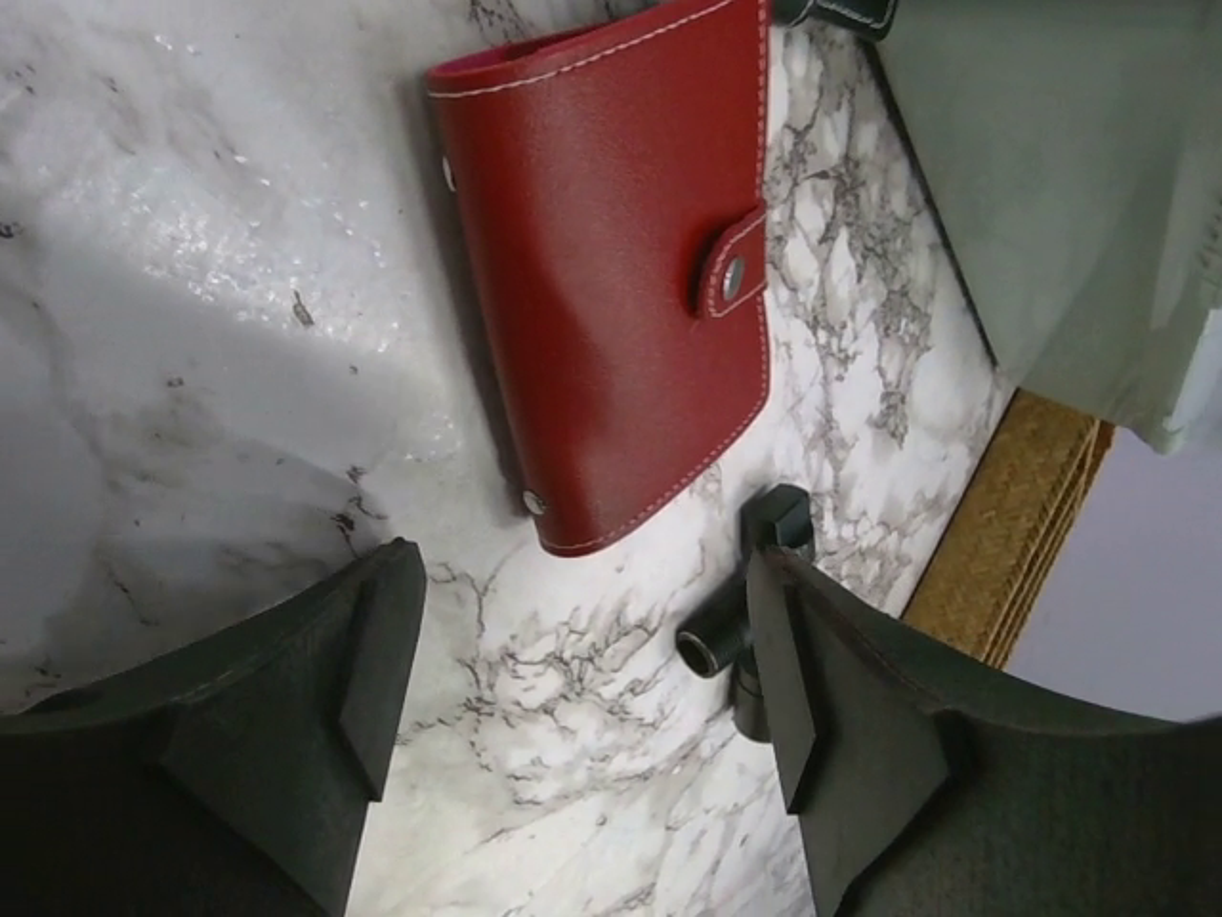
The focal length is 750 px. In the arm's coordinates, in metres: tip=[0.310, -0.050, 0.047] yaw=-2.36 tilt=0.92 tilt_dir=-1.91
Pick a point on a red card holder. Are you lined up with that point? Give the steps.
Red card holder: pixel (604, 148)
Going straight down, the gripper lands at: (469, 502)
Gap right in the picture ≈ 0.014 m
Gap up in the picture ≈ 0.075 m
Picture right, in the arm's axes = (cos(yaw), sin(yaw)) = (cos(-2.36), sin(-2.36)) = (-0.710, -0.704)
Picture up, in the arm's axes = (-sin(yaw), cos(yaw)) = (0.704, -0.710)
Move = gap right · picture right + gap up · picture up = 0.014 · (-0.710, -0.704) + 0.075 · (0.704, -0.710) = (0.043, -0.063) m
Goal = tip + move = (0.310, -0.050) + (0.043, -0.063) = (0.353, -0.113) m
Distance to move = √(0.043² + (-0.063)²) = 0.076 m
Lined up (within 0.02 m)? 0.076 ≥ 0.02, so no
